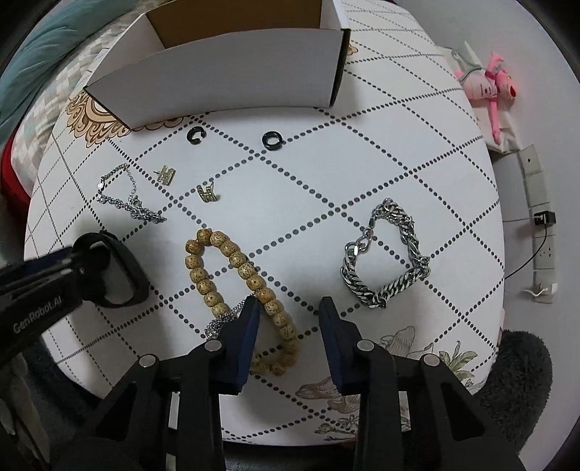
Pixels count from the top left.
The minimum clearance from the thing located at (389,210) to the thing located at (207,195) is 3 inches.
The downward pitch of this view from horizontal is 82°.
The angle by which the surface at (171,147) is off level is 0°.
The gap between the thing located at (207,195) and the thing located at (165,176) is 1 inch.
